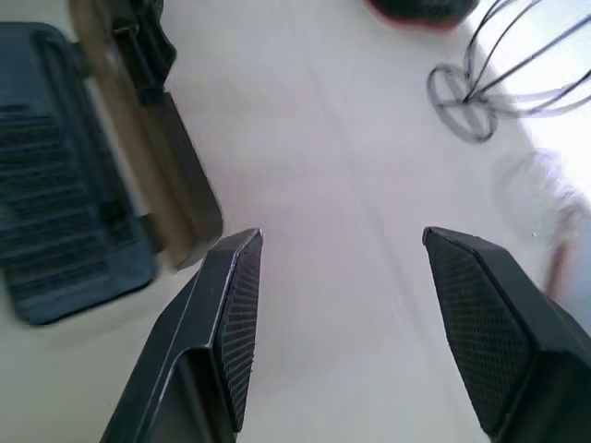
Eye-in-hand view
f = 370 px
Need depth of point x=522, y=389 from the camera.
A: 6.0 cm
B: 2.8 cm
A

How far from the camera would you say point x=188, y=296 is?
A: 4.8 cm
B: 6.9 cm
B

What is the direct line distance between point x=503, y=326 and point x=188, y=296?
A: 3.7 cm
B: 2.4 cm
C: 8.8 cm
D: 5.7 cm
D

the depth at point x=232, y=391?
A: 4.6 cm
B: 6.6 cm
B

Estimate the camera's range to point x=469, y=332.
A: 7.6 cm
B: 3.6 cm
A

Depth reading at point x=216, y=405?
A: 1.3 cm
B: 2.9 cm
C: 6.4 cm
C

